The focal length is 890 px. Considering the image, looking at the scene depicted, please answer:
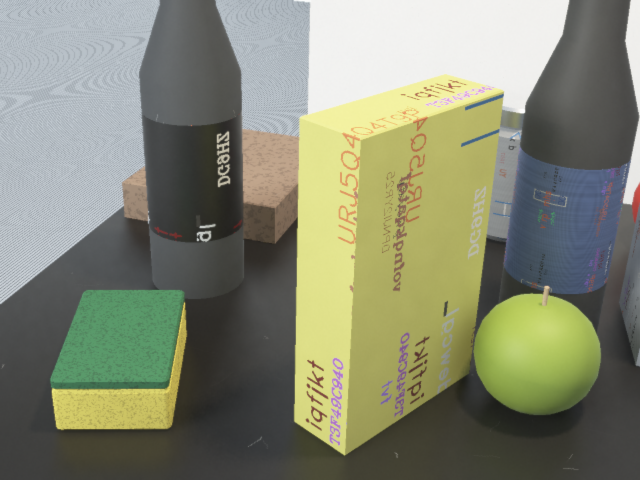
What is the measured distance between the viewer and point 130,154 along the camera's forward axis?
9.809ft

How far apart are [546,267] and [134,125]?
2897mm

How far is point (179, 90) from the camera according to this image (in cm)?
50.0

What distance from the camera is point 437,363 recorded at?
1.531 ft

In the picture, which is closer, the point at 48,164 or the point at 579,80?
the point at 579,80

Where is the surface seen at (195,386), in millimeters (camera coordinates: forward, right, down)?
(480, -67, 79)

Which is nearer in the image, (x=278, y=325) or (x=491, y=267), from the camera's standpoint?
(x=278, y=325)

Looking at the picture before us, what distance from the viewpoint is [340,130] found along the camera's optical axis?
0.366 m

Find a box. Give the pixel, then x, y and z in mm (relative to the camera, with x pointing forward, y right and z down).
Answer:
[390,252], at (401, 32, 6)

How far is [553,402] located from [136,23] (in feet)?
14.734

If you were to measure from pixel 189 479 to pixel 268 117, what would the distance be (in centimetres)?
300.7

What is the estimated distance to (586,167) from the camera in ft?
1.525

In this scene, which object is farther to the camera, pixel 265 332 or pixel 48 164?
pixel 48 164

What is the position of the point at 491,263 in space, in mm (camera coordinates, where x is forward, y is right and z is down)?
(615, 118, 16)

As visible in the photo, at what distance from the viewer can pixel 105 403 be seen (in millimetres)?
436

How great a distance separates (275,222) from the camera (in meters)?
0.624

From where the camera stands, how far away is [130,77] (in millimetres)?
3775

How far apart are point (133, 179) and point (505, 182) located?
0.881 feet
